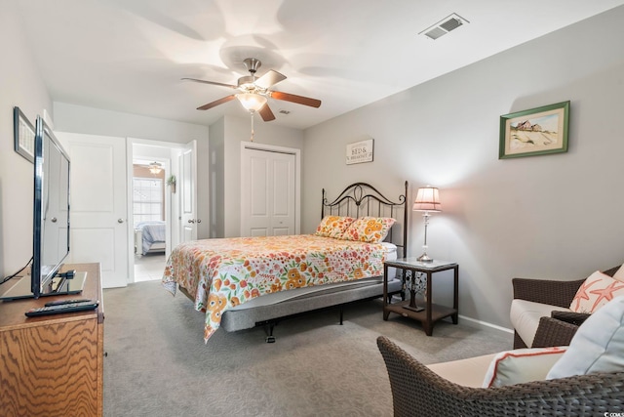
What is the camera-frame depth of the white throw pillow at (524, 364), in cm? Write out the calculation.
Edges: (483, 386), (566, 347)
True size parallel to the image plane ≈ 25.0 cm
Size in pixels = √((566 - 483)² + (386 - 347)²) = 92 px
Focal length ≈ 310 px
Distance from the camera = focal length · true size / size in pixels = 310 · 25.0 / 92 = 84.2 cm
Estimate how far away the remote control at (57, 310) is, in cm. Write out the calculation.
Edges: (25, 313), (98, 305)
True size parallel to the image plane ≈ 30.9 cm
Size in pixels = √((98 - 25)² + (313 - 305)²) = 73 px
Distance from the camera = focal length · true size / size in pixels = 310 · 30.9 / 73 = 131.2 cm
